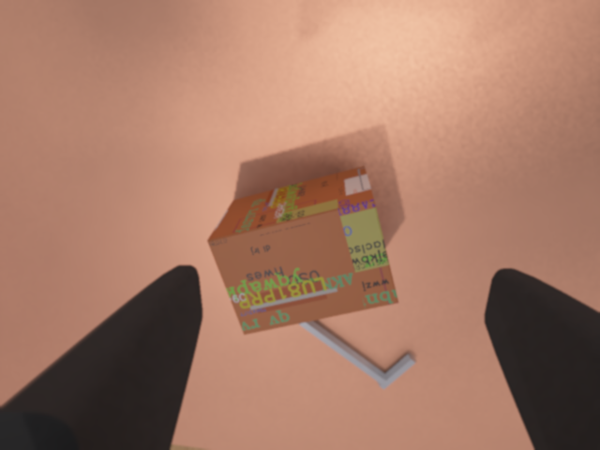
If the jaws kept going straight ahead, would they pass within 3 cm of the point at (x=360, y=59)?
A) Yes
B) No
B
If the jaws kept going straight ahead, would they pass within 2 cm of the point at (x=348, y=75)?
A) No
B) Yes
A
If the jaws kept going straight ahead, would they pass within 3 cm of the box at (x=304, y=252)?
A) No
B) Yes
A
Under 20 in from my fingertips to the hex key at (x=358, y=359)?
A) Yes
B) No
A
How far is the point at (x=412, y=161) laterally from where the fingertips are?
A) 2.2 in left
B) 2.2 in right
B
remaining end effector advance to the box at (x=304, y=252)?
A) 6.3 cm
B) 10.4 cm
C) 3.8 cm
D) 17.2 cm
B
